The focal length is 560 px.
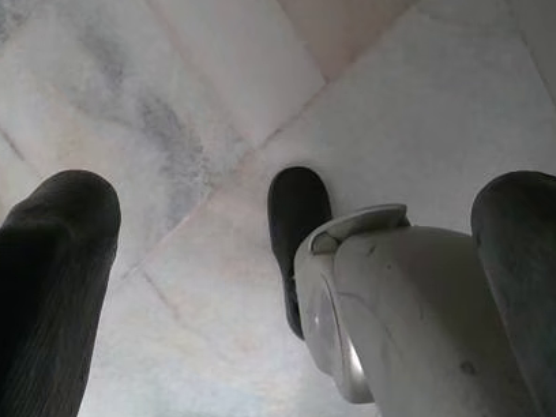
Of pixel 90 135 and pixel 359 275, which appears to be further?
pixel 90 135

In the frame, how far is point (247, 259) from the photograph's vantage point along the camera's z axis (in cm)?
62.6

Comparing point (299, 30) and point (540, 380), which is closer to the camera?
point (540, 380)

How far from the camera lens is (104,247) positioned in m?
0.091

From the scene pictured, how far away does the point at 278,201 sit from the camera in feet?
1.941

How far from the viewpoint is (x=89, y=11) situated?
0.585 m

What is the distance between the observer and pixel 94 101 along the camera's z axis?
59.7 centimetres

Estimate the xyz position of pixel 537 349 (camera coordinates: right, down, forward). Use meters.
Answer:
(0.039, 0.021, 0.084)

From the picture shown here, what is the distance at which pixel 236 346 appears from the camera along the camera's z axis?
25.06 inches

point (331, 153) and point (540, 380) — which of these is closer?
point (540, 380)

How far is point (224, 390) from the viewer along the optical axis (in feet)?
2.105

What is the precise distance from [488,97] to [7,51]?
1.763 feet

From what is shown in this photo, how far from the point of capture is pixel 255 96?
60.4cm

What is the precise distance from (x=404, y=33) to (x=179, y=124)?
0.269 meters

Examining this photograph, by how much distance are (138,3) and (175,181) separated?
20.1 cm

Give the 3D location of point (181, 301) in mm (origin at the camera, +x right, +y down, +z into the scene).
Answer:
(-108, 105, 628)

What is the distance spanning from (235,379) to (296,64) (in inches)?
14.28

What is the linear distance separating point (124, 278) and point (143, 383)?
4.84 inches

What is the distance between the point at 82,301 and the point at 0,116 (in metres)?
0.597

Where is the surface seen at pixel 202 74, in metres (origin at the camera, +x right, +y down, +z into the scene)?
(-0.083, -0.149, 0.599)

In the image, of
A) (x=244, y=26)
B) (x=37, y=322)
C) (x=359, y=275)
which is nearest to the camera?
(x=37, y=322)

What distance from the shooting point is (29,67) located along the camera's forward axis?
589 mm

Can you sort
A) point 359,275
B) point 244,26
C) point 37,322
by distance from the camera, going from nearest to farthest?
point 37,322, point 359,275, point 244,26
